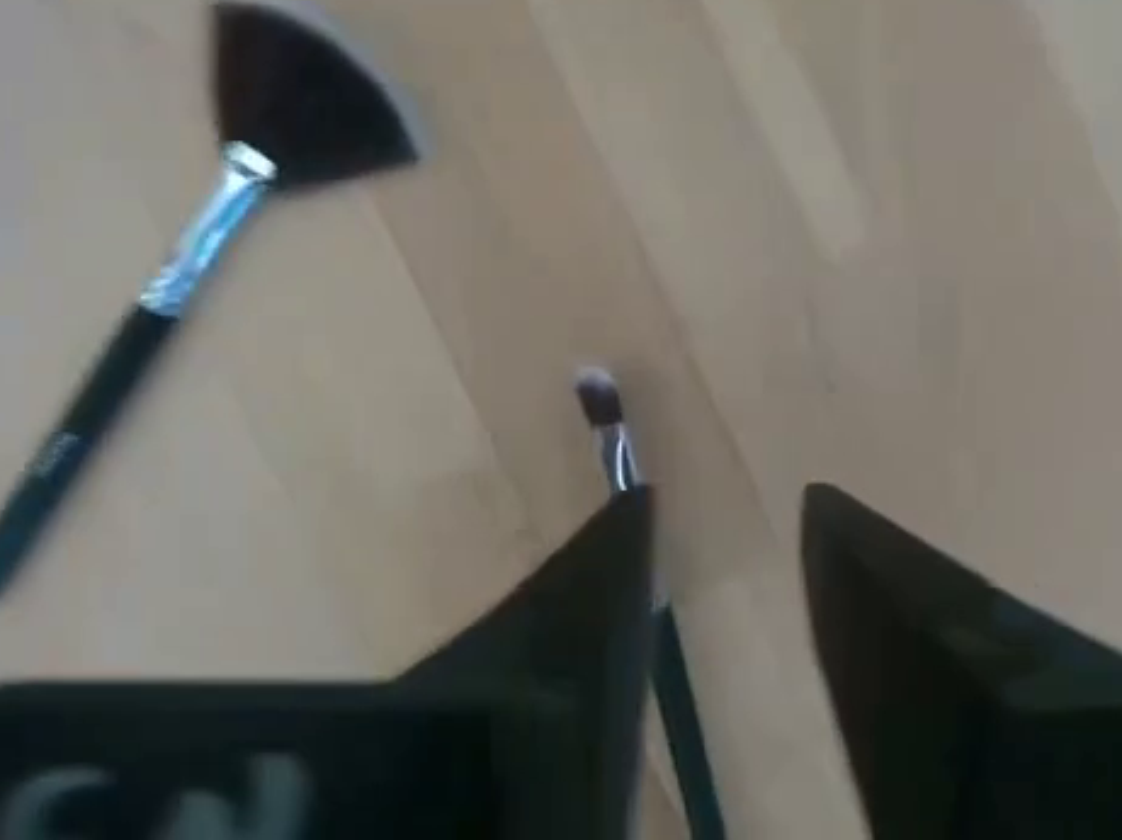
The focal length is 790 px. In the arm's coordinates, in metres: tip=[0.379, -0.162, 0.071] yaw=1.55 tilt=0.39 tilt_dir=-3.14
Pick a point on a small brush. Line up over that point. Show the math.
Small brush: pixel (608, 440)
Spot straight below the gripper: (697, 495)
Gap right in the image: about -0.019 m
Gap up in the image: about 0.013 m
Image right, in the arm's axes = (cos(yaw), sin(yaw)) = (cos(1.55), sin(1.55)) = (0.021, 1.000)
Image up, in the arm's axes = (-sin(yaw), cos(yaw)) = (-1.000, 0.021)
Move = gap right * image right + gap up * image up = -0.019 * (0.021, 1.000) + 0.013 * (-1.000, 0.021) = (-0.013, -0.019) m
Target = tip + move = (0.379, -0.162) + (-0.013, -0.019) = (0.366, -0.181) m
Length of the move = sqrt((-0.013)^2 + (-0.019)^2) = 0.023 m
Already lined up (within 0.02 m)? 0.023 >= 0.02, so no
